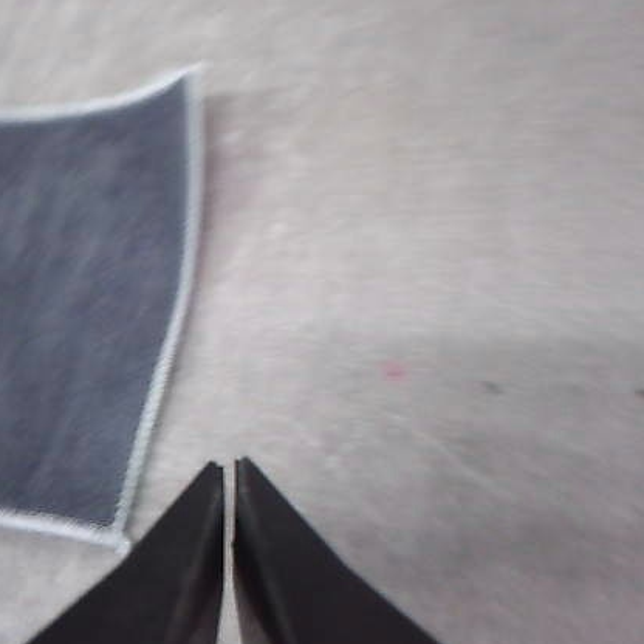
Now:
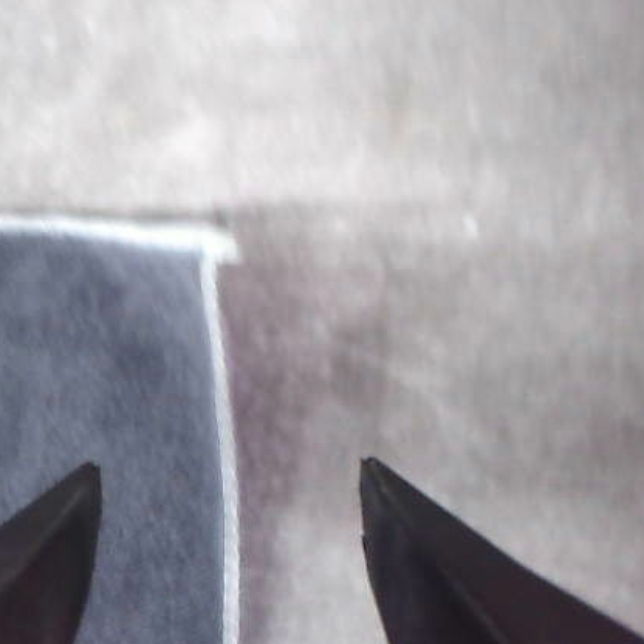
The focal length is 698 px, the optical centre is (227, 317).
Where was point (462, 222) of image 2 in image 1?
[304, 91]
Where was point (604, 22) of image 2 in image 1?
[360, 23]
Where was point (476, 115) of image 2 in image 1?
[310, 55]
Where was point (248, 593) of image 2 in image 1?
[197, 244]
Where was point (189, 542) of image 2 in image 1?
[164, 232]
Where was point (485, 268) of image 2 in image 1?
[313, 105]
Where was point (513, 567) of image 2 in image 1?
on the gripper
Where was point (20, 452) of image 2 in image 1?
[52, 220]
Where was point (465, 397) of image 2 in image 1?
[304, 149]
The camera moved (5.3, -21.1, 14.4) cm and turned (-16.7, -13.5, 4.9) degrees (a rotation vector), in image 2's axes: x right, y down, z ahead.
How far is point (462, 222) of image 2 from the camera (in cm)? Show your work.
In image 1: (304, 91)
Lens distortion: small
Without the rotation = (304, 91) rotated by (16.7, 13.5, -4.9) degrees = (472, -204)
Parallax in y = -204 − 222 = -426 px
Pixels from centre = -204 − 317 = -521 px
Depth = (focal length × move down − pixels from centre × move ahead) ÷ parallax = (698 × (-21.1) − (-521) × 14.4) ÷ (-426) = (-14727.8 − (-7502.4)) ÷ (-426) = -7225.4 ÷ (-426) = 17.0 cm
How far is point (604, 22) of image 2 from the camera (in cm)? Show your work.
In image 1: (360, 23)
Lens distortion: small
Without the rotation = (360, 23) rotated by (16.7, 13.5, -4.9) degrees = (547, -324)
Parallax in y = -324 − 22 = -346 px
Pixels from centre = -324 − 317 = -641 px
Depth = (focal length × move down − pixels from centre × move ahead) ÷ parallax = (698 × (-21.1) − (-641) × 14.4) ÷ (-346) = (-14727.8 − (-9230.4)) ÷ (-346) = -5497.4 ÷ (-346) = 15.9 cm
